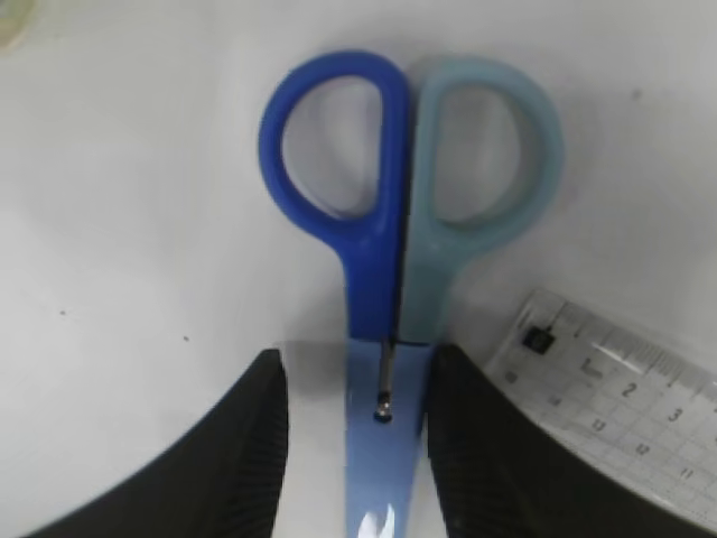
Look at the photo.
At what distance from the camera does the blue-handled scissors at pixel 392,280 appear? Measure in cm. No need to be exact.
That's 11 centimetres.
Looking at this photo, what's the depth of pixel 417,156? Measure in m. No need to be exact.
About 0.10 metres.
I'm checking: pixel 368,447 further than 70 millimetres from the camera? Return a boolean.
true
